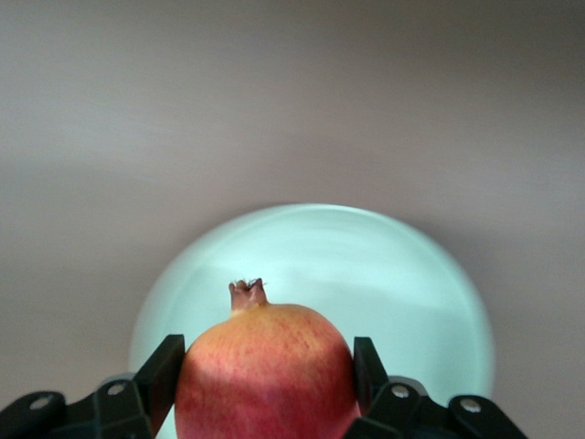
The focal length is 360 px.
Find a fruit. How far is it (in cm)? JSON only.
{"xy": [267, 374], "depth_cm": 12.2}
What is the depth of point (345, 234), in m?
0.230
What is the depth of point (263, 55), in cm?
22.8
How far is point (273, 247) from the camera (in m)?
0.232
